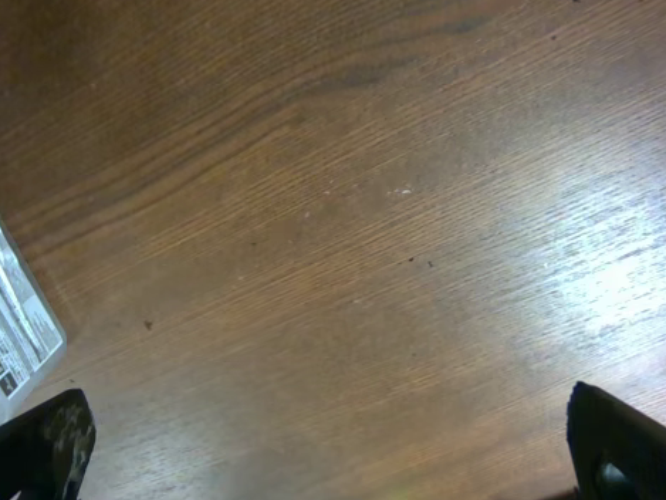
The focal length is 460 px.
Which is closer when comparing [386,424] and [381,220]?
[381,220]

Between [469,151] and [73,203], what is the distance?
0.732 feet

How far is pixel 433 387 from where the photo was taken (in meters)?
0.301

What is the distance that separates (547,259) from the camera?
0.270 meters

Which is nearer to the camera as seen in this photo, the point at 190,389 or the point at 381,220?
the point at 381,220

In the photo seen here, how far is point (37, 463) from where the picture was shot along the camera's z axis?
0.076 meters

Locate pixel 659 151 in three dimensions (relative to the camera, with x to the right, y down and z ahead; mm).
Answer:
(172, -52, 249)

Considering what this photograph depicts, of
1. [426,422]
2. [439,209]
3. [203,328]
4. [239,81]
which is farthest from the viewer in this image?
[426,422]

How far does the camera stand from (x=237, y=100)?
0.238 meters

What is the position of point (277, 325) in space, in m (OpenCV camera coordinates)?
(-0.035, 0.047, 0.285)

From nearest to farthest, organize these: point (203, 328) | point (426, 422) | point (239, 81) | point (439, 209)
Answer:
point (239, 81) → point (439, 209) → point (203, 328) → point (426, 422)

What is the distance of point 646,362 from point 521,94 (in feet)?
0.619

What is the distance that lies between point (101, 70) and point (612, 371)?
1.140 ft

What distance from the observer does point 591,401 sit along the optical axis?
0.089m

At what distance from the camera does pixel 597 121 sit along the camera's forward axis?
0.243 meters

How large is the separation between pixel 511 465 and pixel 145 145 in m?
0.315

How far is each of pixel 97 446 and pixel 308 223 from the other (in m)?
0.226

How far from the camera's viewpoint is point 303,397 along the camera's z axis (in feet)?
0.997

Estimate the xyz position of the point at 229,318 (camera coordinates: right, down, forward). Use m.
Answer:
(-0.064, 0.043, 0.283)

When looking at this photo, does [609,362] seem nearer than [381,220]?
No

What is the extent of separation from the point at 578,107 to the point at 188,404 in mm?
293

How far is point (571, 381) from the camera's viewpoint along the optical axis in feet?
0.983

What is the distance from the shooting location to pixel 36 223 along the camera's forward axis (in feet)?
0.855
